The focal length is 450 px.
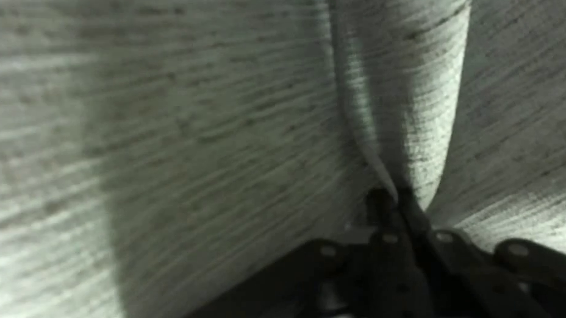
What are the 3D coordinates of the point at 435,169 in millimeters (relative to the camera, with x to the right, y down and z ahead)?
(54, 4, 157)

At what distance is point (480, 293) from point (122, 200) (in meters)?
0.076

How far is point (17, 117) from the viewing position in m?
0.074

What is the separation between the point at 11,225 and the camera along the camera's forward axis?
7.2cm

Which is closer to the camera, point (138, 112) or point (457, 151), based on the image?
point (138, 112)

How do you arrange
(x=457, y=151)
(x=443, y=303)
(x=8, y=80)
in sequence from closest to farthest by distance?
1. (x=8, y=80)
2. (x=443, y=303)
3. (x=457, y=151)

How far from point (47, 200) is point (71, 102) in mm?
17

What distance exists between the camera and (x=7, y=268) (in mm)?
72

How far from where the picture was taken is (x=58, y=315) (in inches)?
3.12

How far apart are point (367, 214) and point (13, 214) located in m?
0.111

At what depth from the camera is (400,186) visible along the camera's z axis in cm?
15.8

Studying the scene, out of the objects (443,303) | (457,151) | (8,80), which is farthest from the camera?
(457,151)

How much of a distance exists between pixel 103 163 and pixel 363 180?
0.296ft

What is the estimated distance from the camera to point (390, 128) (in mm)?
148

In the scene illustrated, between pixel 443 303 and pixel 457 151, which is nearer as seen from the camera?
pixel 443 303

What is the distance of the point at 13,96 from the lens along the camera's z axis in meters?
0.073

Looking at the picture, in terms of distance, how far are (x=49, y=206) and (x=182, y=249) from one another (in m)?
0.031

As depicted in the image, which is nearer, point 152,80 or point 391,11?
point 152,80

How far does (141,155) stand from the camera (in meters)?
0.091

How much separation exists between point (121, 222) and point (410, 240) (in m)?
0.079

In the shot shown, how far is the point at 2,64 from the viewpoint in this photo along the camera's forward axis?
71mm

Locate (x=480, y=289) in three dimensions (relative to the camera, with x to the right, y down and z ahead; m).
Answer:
(0.043, 0.028, 0.094)

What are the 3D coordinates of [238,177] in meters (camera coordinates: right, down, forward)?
(-0.011, 0.005, 0.109)
